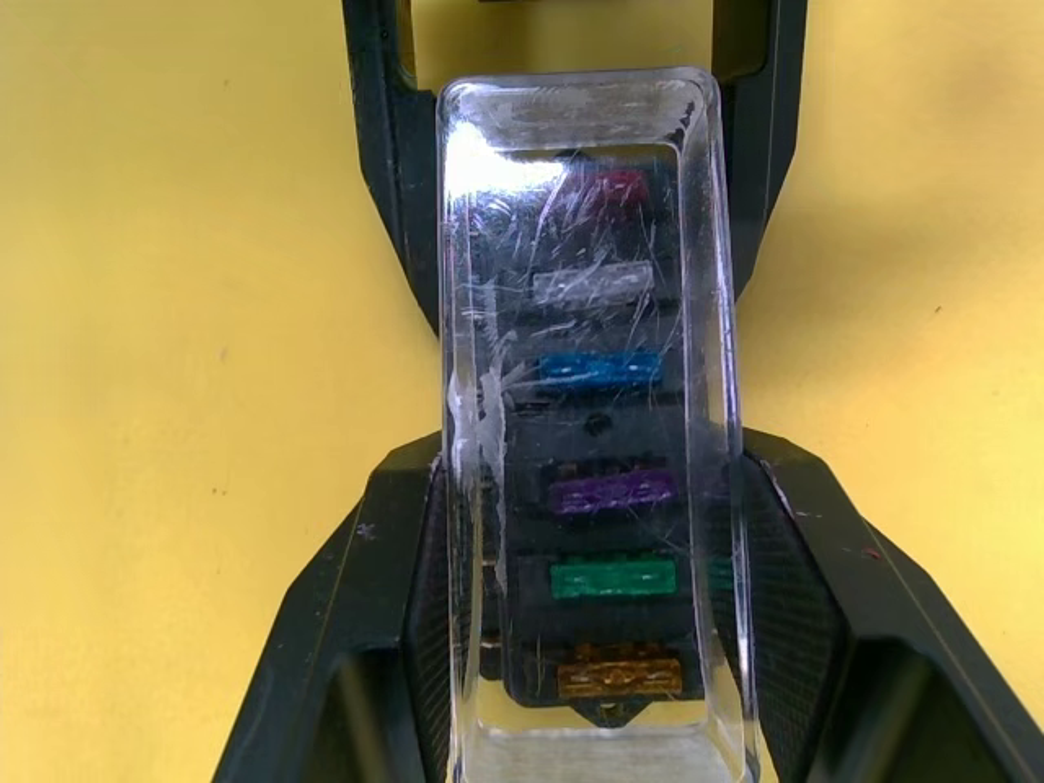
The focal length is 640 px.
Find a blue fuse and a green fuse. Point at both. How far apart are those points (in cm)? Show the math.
Blue fuse: pixel (599, 367), depth ~ 9.0 cm
Green fuse: pixel (612, 578), depth ~ 8.9 cm
Gap across the image ~ 3.0 cm
Depth gap = 9.0 - 8.9 = 0.1 cm
Straight-line distance = sqrt(gap across the image**2 + depth gap**2) = sqrt(3.0**2 + 0.1**2) = 3.0 cm
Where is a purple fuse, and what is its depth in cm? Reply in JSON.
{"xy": [612, 488], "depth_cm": 9.0}
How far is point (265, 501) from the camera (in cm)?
13.2
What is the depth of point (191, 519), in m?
0.13
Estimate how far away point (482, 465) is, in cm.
9.1
